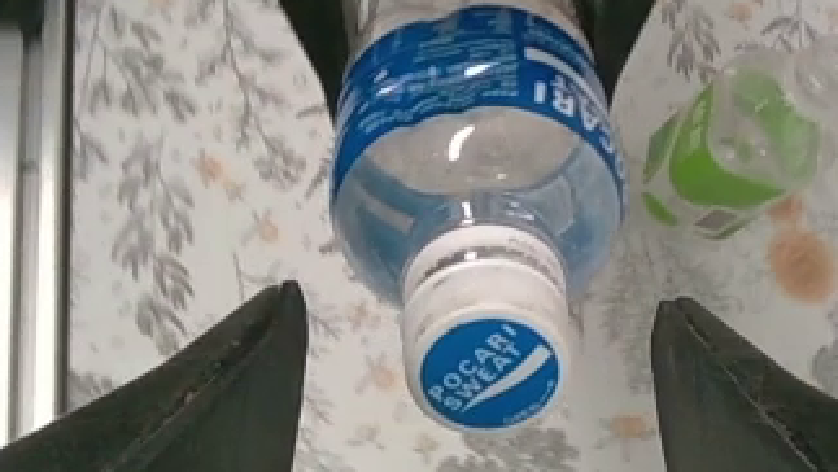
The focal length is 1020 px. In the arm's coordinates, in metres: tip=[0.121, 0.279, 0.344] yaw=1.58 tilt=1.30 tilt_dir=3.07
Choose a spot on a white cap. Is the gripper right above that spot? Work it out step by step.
White cap: at (489, 317)
Going straight down, the gripper lands at: (435, 361)
Gap right in the picture ≈ 0.008 m
Gap up in the picture ≈ 0.006 m
Picture right, in the arm's axes = (cos(yaw), sin(yaw)) = (cos(1.58), sin(1.58)) = (-0.009, 1.000)
Picture up, in the arm's axes = (-sin(yaw), cos(yaw)) = (-1.000, -0.009)
Move = gap right · picture right + gap up · picture up = 0.008 · (-0.009, 1.000) + 0.006 · (-1.000, -0.009) = (-0.006, 0.008) m
New position = tip + move = (0.121, 0.279) + (-0.006, 0.008) = (0.115, 0.287) m
Length of the move = √((-0.006)² + 0.008²) = 0.010 m
Lined up (within 0.02 m)? 0.010 < 0.02, so yes
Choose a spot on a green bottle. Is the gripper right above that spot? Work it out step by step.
Green bottle: at (764, 125)
Going straight down, the gripper lands at: (435, 361)
Gap right in the picture ≈ 0.186 m
Gap up in the picture ≈ 0.163 m
Picture right, in the arm's axes = (cos(yaw), sin(yaw)) = (cos(1.58), sin(1.58)) = (-0.009, 1.000)
Picture up, in the arm's axes = (-sin(yaw), cos(yaw)) = (-1.000, -0.009)
Move = gap right · picture right + gap up · picture up = 0.186 · (-0.009, 1.000) + 0.163 · (-1.000, -0.009) = (-0.165, 0.185) m
New position = tip + move = (0.121, 0.279) + (-0.165, 0.185) = (-0.044, 0.464) m
Length of the move = √((-0.165)² + 0.185²) = 0.248 m
Lined up (within 0.02 m)? 0.248 ≥ 0.02, so no
